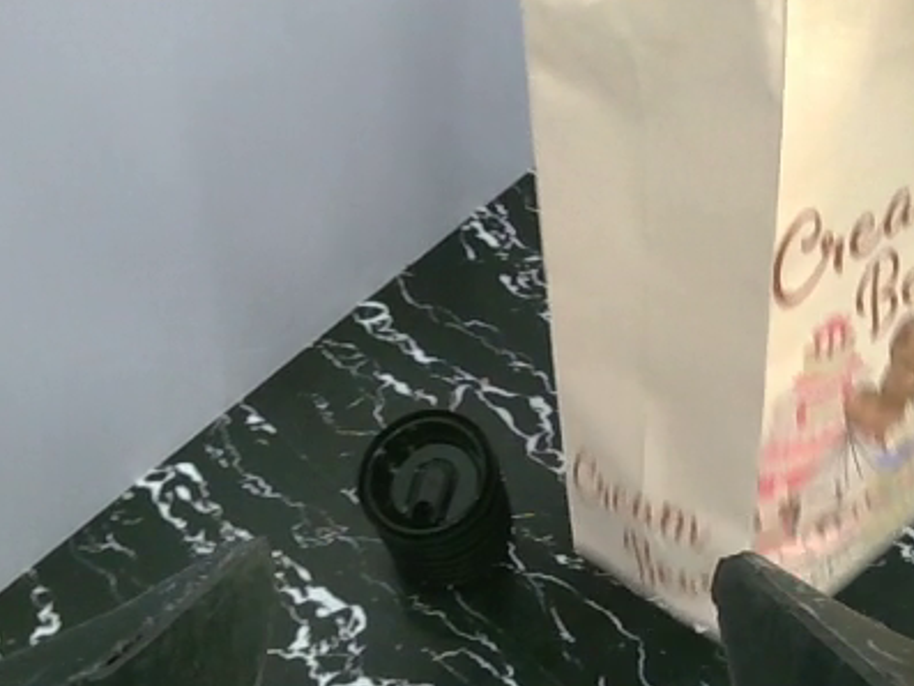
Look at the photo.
the bag near (811, 100) distance from fingertips:
17.3 cm
